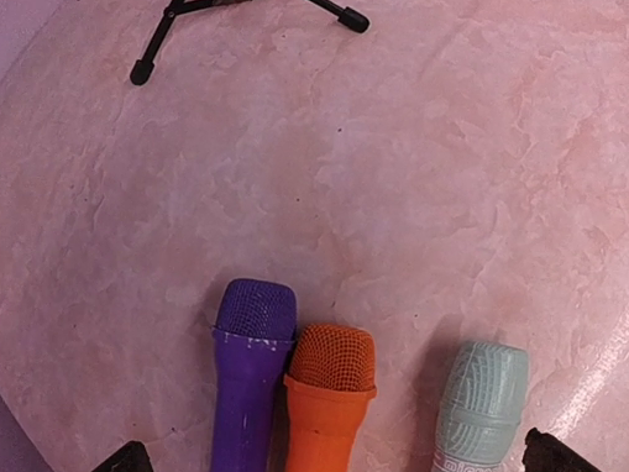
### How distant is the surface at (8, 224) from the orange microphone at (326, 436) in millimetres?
342 millimeters.

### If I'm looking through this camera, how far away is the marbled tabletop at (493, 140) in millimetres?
257 millimeters.

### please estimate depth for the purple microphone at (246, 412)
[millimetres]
220 millimeters.

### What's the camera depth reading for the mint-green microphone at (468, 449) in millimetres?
190 millimeters.

